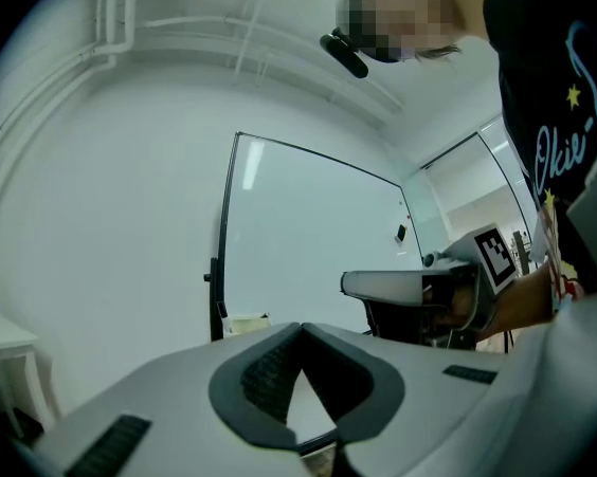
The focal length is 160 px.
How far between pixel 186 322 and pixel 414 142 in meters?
2.835

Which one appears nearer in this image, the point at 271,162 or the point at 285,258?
the point at 285,258

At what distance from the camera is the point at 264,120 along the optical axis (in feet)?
3.598

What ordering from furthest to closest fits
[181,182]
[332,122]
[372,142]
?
[372,142]
[332,122]
[181,182]

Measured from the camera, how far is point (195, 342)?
52.5cm

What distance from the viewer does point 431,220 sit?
1.248 metres

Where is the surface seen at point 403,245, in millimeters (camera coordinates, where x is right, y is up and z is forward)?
(607, -40, 817)

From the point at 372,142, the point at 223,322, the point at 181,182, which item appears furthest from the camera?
the point at 372,142

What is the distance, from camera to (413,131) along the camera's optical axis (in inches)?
64.56

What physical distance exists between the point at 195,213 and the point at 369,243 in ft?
2.763

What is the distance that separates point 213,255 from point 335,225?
1.814 feet

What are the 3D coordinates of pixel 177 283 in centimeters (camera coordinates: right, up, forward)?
(-51.6, -18.9, 57.5)

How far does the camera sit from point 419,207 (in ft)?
3.945

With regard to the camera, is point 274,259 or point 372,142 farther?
point 372,142

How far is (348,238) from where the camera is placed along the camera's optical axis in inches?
25.53

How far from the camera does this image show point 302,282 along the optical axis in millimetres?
506

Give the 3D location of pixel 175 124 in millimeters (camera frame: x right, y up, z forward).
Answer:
(-801, 743, 765)

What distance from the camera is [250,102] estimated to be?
110.6cm

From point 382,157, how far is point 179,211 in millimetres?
2226

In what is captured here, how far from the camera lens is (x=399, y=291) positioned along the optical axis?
11.1 centimetres

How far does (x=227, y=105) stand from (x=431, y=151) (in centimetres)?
227.0

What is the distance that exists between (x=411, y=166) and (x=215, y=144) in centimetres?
191.2
